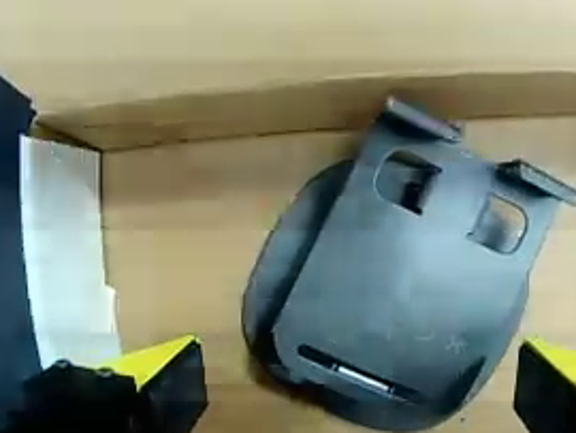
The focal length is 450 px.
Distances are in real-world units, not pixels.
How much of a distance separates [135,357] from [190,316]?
0.04 m

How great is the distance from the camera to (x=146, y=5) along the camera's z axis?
8.9cm

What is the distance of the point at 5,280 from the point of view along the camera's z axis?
155 mm

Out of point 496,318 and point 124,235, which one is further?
point 124,235

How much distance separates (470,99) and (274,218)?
6.7 cm

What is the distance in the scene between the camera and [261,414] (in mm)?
139

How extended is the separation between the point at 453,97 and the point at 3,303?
0.18 m

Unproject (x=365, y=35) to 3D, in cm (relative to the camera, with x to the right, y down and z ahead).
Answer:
(1.6, -3.8, 8.8)

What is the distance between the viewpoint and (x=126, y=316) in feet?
0.47

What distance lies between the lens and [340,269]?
115mm

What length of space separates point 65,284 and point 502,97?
138mm

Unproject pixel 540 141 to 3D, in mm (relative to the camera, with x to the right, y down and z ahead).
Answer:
(79, -23, 124)

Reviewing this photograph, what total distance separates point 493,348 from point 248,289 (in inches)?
2.91

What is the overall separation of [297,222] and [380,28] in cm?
6.4

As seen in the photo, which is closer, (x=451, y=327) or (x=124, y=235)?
(x=451, y=327)

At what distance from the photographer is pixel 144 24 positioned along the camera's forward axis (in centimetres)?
9.1

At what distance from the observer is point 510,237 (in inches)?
4.80

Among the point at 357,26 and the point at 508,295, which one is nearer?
the point at 357,26

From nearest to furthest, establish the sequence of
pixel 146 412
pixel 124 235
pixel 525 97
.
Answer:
pixel 146 412 → pixel 525 97 → pixel 124 235

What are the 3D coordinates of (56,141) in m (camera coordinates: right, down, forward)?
(-0.071, -0.021, 0.124)

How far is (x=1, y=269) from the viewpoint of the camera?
15.5cm

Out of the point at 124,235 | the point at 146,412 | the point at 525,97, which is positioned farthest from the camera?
the point at 124,235

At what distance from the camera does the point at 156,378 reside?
0.289ft
